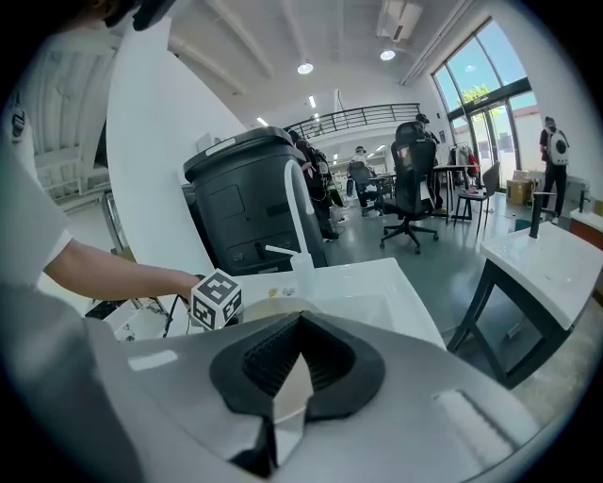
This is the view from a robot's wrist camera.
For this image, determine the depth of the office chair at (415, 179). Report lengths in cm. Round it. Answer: 95 cm
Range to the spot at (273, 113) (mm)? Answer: 4378 mm
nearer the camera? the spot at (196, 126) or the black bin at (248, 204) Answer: the black bin at (248, 204)
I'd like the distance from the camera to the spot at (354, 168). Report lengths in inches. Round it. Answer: 108 in
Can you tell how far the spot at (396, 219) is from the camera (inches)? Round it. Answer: 81 in
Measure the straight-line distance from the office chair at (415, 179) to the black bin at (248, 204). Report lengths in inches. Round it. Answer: 51 in
